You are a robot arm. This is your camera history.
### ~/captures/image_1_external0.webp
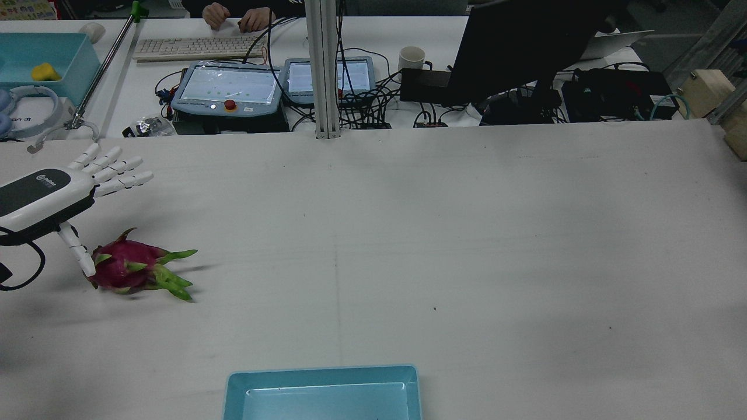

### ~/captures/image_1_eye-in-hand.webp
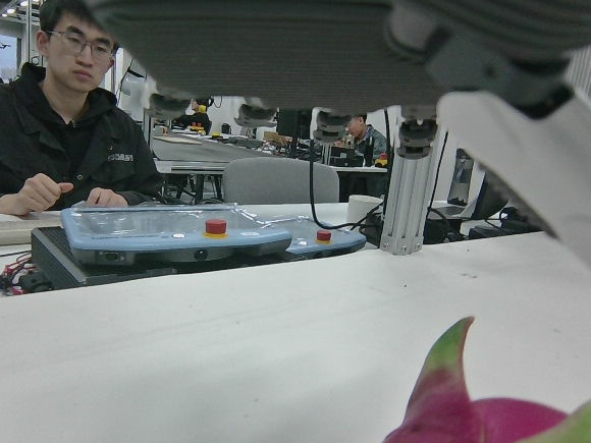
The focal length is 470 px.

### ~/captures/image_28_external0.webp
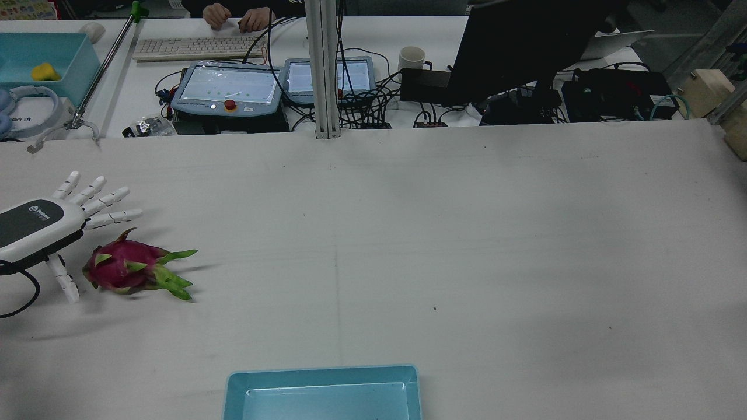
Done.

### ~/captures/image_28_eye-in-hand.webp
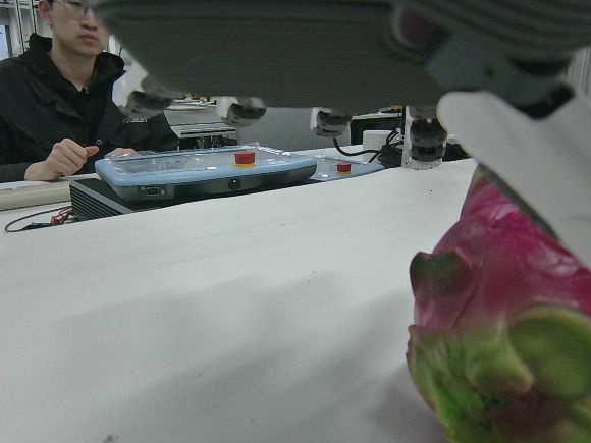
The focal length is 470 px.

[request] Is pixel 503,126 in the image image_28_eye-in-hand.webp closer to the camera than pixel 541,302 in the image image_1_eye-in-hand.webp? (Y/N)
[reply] Y.
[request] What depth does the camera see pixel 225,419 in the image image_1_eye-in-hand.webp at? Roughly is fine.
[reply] 29 centimetres.
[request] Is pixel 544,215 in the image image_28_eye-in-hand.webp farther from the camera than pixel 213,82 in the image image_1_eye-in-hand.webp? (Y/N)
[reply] N.
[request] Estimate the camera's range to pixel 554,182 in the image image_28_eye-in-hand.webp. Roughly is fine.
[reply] 9 centimetres.
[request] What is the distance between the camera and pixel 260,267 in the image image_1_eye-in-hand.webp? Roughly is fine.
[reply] 57 centimetres.
